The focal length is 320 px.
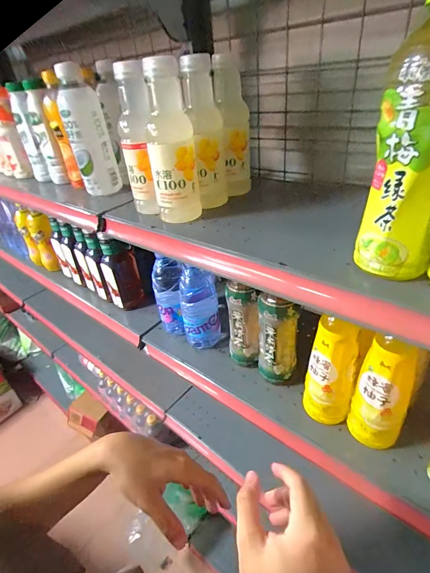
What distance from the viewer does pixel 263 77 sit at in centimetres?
57.5

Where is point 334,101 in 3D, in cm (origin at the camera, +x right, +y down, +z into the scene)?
(20.9, -32.5, 55.6)

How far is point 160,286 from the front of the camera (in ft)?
2.06

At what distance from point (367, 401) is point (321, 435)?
0.10m

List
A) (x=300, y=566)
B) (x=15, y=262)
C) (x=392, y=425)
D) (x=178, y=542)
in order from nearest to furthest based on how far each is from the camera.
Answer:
(x=300, y=566), (x=178, y=542), (x=392, y=425), (x=15, y=262)

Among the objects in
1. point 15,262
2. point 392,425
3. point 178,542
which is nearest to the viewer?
point 178,542

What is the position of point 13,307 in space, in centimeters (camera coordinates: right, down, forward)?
(-119.0, 12.2, 187.5)

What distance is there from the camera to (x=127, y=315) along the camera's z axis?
2.518ft

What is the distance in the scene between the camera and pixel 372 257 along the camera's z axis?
0.977ft

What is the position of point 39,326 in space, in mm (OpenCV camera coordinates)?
(-916, 206, 1658)

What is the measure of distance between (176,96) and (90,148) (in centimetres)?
21.4

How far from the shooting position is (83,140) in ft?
1.83

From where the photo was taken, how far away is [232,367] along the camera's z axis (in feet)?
1.95

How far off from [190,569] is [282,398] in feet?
4.05

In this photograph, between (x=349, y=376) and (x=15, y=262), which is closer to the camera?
(x=349, y=376)

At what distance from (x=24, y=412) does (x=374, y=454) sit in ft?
7.37

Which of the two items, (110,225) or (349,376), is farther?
(110,225)

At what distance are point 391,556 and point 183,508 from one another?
788mm

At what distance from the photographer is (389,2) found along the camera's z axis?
468 millimetres

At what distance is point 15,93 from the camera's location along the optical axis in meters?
0.68

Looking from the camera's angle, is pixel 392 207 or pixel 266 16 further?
pixel 266 16

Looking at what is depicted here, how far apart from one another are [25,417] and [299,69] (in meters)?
2.31

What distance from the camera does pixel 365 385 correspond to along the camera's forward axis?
40.8 cm
